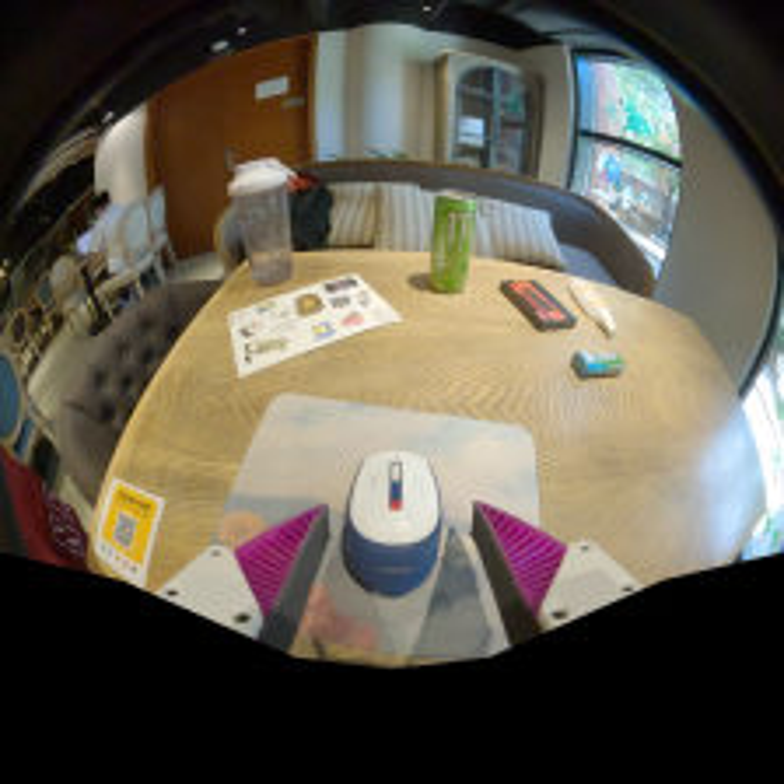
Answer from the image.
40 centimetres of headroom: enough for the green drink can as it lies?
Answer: yep
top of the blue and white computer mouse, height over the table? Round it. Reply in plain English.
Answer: It reaches 5 centimetres.
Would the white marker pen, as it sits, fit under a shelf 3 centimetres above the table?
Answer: yep
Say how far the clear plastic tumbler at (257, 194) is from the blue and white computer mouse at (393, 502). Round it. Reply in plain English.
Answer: approx 43 centimetres
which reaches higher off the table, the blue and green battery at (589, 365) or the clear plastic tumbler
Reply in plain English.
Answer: The clear plastic tumbler is taller.
